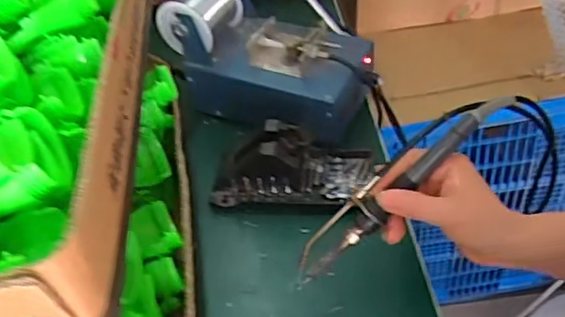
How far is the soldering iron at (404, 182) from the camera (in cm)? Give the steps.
Edges: (306, 271), (516, 100)
Actual span across the view ≈ 20.5 cm
Apparent span = √((516 - 306)² + (271 - 100)²) = 271 px
Focal length ≈ 590 px
Depth = focal length · actual span / apparent span = 590 · 20.5 / 271 = 44.6 cm
